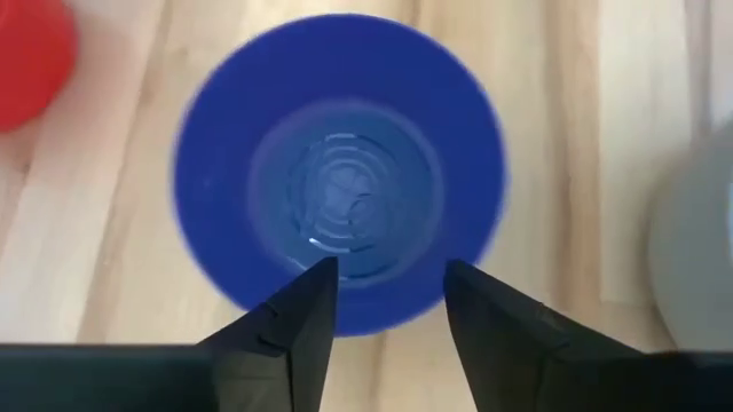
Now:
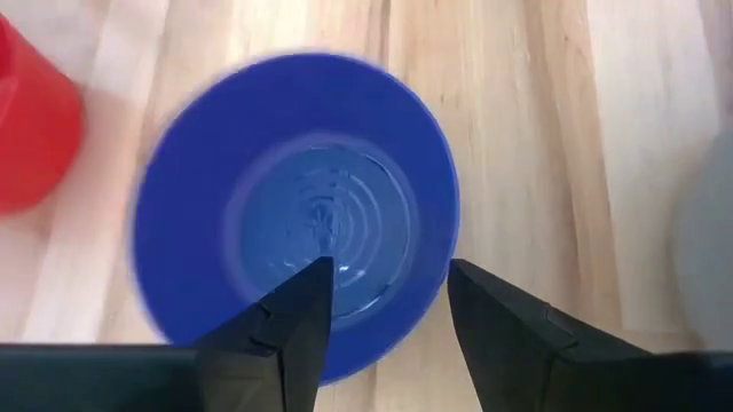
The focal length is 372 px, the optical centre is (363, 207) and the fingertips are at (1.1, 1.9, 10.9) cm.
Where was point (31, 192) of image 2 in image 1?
[11, 117]
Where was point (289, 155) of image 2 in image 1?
[314, 115]
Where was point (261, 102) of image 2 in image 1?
[300, 60]
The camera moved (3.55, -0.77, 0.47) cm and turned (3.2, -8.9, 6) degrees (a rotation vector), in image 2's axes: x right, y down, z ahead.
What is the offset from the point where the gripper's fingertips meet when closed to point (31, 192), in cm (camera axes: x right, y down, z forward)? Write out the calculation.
Same point in image 1: (11, 117)
Lens distortion: small
Corrected for the turn = (11, 117) rotated by (-3.2, 8.9, -6) degrees = (104, 178)
Shift in x = 104 - 31 = 73 px
Pixels from centre = 104 - 363 = -259 px
Depth = (focal length * move right - pixels from centre * move ahead) / shift = (372 * 3.55 - (-259) * 0.47) / 73 = (1320.6 - (-121.73)) / 73 = 1442.33 / 73 = 19.8 cm
Right of the camera: about -17.9 cm
Down from the camera: about -0.8 cm
Offset = (right, down, depth) - fingertips = (-17.9, -0.8, 19.8) - (1.1, 1.9, 10.9) = (-19.0, -2.7, 8.9) cm
Would the fingertips close on that exact spot? no
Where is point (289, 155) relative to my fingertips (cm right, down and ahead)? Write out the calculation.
Same point in image 1: (314, 115)
Lens distortion: small
Corrected for the turn = (314, 115) rotated by (-3.2, 8.9, -6) degrees = (364, 140)
Shift in x = 364 - 289 = 75 px
Pixels from centre = 364 - 363 = 1 px
Depth = (focal length * move right - pixels from centre * move ahead) / shift = (372 * 3.55 - 1 * 0.47) / 75 = (1320.6 - 0.47) / 75 = 1320.13 / 75 = 17.6 cm
Right of the camera = (x - centre x) * depth / focal length = (289 - 363) * 17.6 / 372 = -3.5 cm
Down from the camera = (y - centre y) * depth / focal length = (155 - 207) * 17.6 / 372 = -2.5 cm
Offset = (right, down, depth) - fingertips = (-3.5, -2.5, 17.6) - (1.1, 1.9, 10.9) = (-4.6, -4.4, 6.7) cm
Would the fingertips close on that exact spot? no
